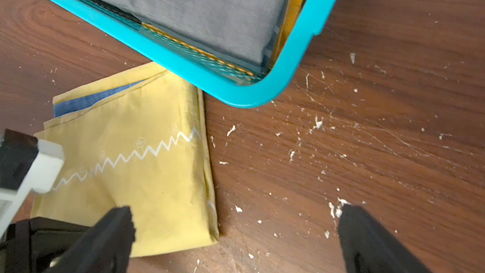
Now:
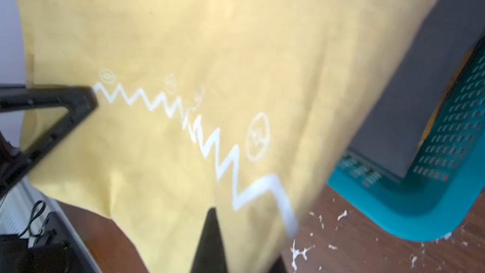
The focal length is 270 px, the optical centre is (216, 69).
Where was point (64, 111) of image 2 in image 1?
moved
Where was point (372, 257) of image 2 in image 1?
[257, 162]
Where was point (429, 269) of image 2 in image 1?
[304, 159]
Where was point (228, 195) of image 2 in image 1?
moved
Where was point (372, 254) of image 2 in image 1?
[257, 159]
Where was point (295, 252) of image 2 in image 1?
hidden
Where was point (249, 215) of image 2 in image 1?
moved
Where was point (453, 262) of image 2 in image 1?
[323, 147]
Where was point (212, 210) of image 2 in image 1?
moved
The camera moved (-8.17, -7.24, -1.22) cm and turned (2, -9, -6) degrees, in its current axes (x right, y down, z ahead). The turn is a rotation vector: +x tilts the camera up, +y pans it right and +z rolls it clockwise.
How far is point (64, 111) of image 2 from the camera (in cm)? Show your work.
In image 1: it moved, so can't triangulate
Depth by eye ≈ 18.2 cm
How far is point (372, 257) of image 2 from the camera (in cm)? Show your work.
In image 1: (257, 162)
Lens distortion: small, but non-square pixels can throw off triangulation
Depth by eye ≈ 26.5 cm
